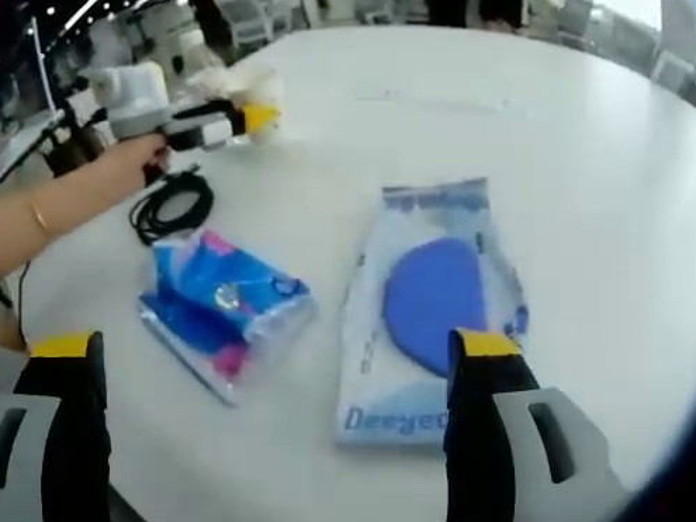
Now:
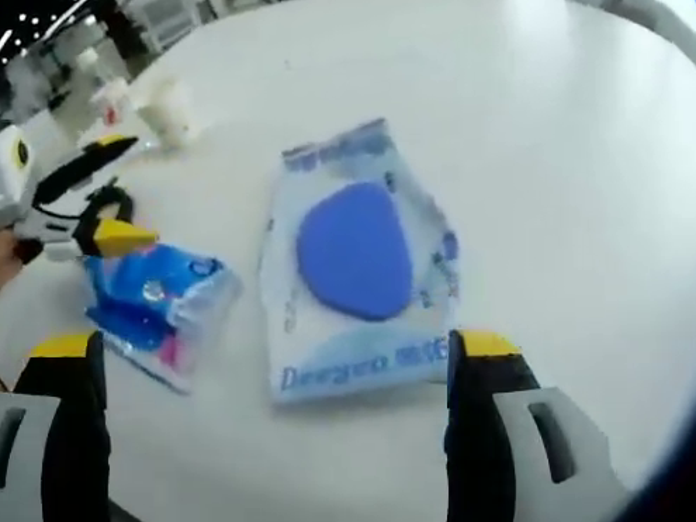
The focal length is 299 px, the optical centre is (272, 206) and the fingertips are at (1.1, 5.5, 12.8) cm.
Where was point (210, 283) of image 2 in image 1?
[292, 305]
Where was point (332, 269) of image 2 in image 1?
[414, 318]
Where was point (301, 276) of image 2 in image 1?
[384, 319]
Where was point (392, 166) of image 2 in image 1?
[484, 228]
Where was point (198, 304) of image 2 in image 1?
[275, 324]
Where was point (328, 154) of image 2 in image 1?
[427, 200]
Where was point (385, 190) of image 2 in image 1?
[475, 250]
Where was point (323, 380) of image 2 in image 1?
[388, 426]
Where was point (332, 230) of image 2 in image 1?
[421, 279]
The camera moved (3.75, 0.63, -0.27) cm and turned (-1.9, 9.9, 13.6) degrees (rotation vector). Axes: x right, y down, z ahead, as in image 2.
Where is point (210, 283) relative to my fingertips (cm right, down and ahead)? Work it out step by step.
Same point in image 1: (292, 305)
Lens distortion: too large to triangulate
Estimated depth ≈ 19.7 cm
Right of the camera ≈ -4.3 cm
Down from the camera ≈ 5.3 cm
From the fingertips = (right, down, depth) - fingertips = (-4.3, 5.3, 19.7) - (1.1, 5.5, 12.8) = (-5.4, -0.2, 6.9) cm
If I closed now, would that point be between the fingertips? no
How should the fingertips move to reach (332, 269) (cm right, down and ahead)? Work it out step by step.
Same point in image 1: (414, 318)
Lens distortion: too large to triangulate
Estimated depth ≈ 18.2 cm
Right of the camera ≈ 3.8 cm
Down from the camera ≈ 4.0 cm
From the fingertips = (right, down, depth) - fingertips = (3.8, 4.0, 18.2) - (1.1, 5.5, 12.8) = (2.7, -1.5, 5.4) cm
If I closed now, would that point be between the fingertips? no
